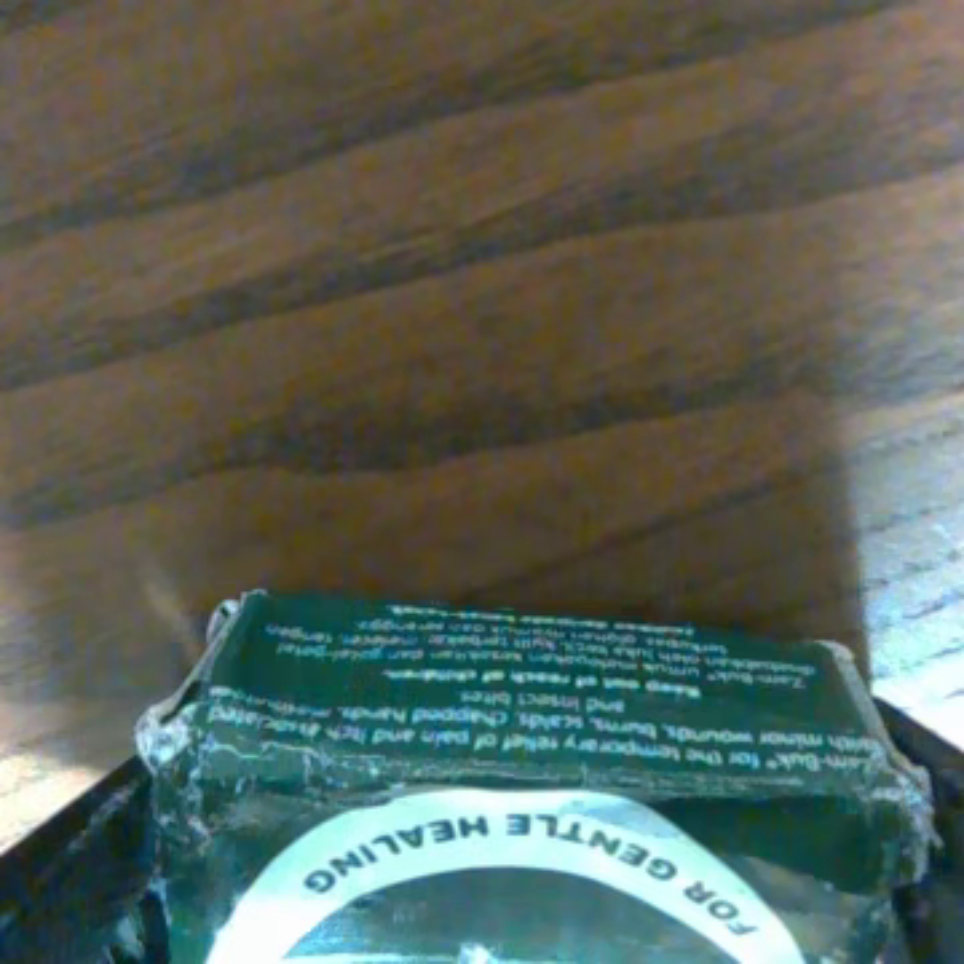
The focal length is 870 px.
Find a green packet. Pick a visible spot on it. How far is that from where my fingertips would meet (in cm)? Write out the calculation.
Where the fingertips would meet: pixel (504, 796), depth: about 9.5 cm
Green packet: pixel (464, 785), depth: about 6.6 cm
Forward = object depth - fingertip depth = 6.6 - 9.5 = -2.9 cm
Right of the fingertips: about -0.3 cm
Down from the fingertips: about -1.1 cm
Total distance = sqrt(forward^2 + right^2 + down^2) = sqrt((-2.9)^2 + (-0.3)^2 + (-1.1)^2) = 3.1 cm
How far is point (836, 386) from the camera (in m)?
0.082
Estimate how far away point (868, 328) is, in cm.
8.0
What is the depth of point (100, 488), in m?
0.086
